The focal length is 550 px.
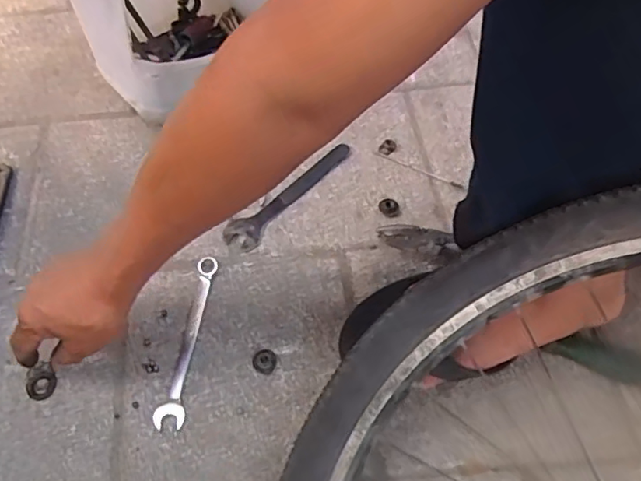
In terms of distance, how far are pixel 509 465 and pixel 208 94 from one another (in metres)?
0.43

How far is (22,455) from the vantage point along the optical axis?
517 millimetres

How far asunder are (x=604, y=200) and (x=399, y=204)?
0.872 feet

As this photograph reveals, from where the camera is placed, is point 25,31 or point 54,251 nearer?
point 54,251

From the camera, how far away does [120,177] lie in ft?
2.24

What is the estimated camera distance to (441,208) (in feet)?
2.17

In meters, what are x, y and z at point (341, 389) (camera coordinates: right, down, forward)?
(0.017, 0.124, 0.459)

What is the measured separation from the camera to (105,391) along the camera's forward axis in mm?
544

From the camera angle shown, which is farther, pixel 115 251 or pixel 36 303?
pixel 36 303

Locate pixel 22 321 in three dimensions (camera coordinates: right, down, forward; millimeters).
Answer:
(-256, 70, 461)

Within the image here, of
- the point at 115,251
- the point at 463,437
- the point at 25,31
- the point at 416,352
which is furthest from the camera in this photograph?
the point at 25,31

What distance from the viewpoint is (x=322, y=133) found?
329mm

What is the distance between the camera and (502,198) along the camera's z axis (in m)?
0.45

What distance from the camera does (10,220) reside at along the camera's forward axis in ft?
2.15

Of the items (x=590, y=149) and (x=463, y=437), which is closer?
(x=590, y=149)

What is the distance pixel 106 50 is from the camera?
0.66 m

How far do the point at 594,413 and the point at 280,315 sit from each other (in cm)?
32.7

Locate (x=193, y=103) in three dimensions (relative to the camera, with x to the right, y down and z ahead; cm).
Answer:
(-7.0, -7.5, 30.1)

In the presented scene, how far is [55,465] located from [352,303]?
0.33 meters

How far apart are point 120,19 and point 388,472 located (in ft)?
1.79

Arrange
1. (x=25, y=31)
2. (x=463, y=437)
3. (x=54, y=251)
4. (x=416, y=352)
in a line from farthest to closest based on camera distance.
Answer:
(x=25, y=31) > (x=54, y=251) > (x=463, y=437) > (x=416, y=352)

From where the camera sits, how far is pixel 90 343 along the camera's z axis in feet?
1.54

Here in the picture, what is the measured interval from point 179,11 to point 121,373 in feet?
1.73
